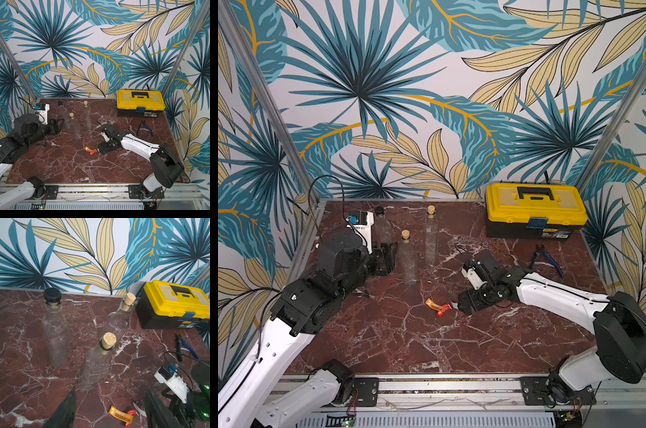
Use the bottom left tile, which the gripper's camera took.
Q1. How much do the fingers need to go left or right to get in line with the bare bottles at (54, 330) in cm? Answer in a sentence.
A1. My estimate is 12.1 cm left.

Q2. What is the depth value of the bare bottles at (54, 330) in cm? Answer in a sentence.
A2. It's 25.9 cm away.

